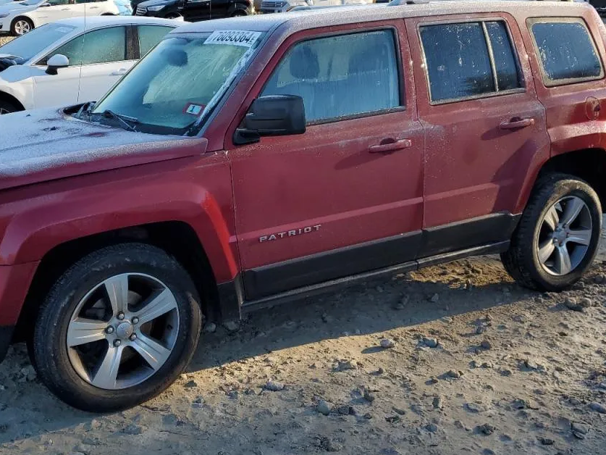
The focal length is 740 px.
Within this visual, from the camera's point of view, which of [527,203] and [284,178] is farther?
[527,203]

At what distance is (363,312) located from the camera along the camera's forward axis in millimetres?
4744

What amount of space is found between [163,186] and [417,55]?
1700mm

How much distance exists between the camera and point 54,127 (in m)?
4.04

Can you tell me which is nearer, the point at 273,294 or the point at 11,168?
the point at 11,168

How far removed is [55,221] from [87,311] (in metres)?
0.51

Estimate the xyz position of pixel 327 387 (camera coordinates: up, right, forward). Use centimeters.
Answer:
(-82, 12, 385)

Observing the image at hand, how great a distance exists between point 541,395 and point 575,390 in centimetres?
20

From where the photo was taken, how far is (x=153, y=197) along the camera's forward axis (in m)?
3.40

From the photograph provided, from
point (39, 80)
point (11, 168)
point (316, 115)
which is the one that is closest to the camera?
point (11, 168)

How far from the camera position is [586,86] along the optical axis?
4840mm

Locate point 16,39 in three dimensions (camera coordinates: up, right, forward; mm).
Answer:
(2594, -3961, 9865)

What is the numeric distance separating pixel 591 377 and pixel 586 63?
210cm

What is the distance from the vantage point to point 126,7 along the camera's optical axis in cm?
2180

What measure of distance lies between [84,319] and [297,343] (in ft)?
4.52

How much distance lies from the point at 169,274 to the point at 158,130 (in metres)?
0.81

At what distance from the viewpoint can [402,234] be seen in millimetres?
4243

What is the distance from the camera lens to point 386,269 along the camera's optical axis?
427 cm

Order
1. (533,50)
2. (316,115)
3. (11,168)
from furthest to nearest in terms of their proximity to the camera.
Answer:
1. (533,50)
2. (316,115)
3. (11,168)

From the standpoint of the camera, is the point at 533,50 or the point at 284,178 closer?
the point at 284,178

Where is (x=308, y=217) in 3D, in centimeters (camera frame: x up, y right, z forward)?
(5, 3, 389)

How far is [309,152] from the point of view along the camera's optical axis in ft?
12.5

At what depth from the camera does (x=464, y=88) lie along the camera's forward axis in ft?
14.3
